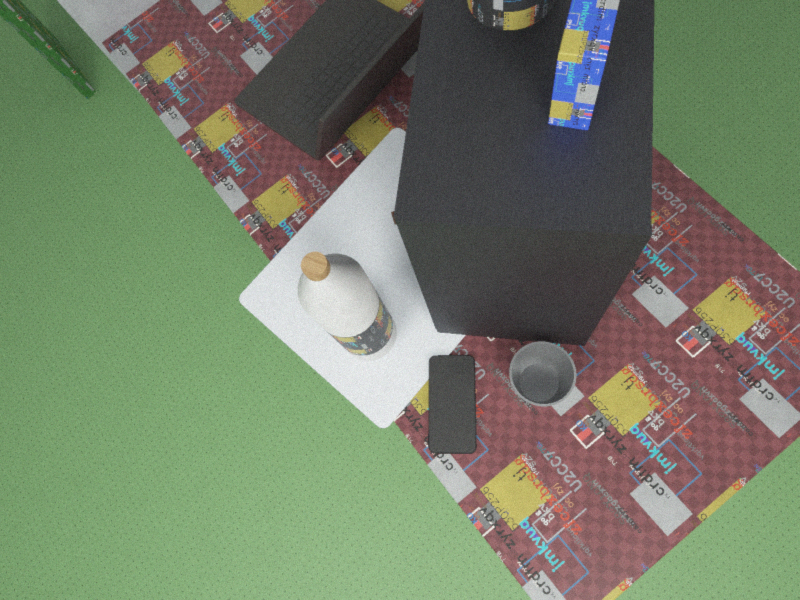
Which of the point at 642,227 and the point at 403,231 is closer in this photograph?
the point at 642,227

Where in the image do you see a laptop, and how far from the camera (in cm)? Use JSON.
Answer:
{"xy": [329, 71], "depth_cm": 110.7}

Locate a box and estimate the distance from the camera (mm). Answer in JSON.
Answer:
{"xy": [581, 61], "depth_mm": 469}

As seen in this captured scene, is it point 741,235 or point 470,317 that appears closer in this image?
point 470,317

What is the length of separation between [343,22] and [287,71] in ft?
0.469

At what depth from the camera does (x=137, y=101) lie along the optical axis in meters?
2.191

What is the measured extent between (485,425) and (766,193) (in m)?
1.355

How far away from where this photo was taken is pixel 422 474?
1649 millimetres

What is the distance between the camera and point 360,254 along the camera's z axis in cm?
100.0

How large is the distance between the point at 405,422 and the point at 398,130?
1.663ft

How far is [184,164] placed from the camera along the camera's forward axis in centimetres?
207.6

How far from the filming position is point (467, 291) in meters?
0.724

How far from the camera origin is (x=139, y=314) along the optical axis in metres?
1.928

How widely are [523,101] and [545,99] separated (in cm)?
2.0

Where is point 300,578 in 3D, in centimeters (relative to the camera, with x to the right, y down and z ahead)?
(-26.7, 74.6, 161.5)

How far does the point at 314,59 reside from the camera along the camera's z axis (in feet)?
3.679

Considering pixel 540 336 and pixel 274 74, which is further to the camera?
pixel 274 74

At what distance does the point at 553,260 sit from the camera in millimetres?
594

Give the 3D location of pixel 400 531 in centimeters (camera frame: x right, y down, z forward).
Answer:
(0.1, 61.9, 161.3)
